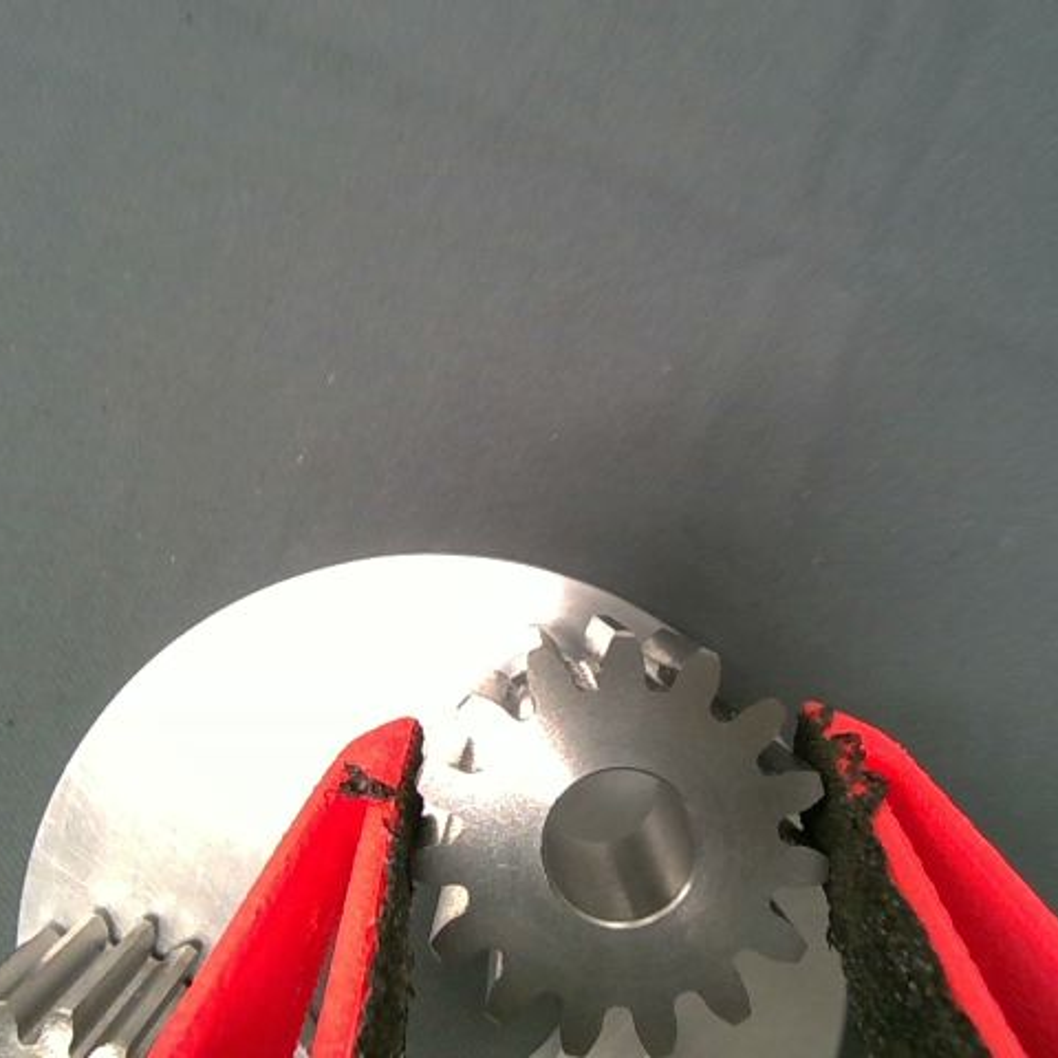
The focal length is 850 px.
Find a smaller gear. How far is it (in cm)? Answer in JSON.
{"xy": [620, 871], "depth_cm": 8.1}
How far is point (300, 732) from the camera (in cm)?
13.1
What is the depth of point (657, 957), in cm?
7.9
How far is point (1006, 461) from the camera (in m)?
0.15
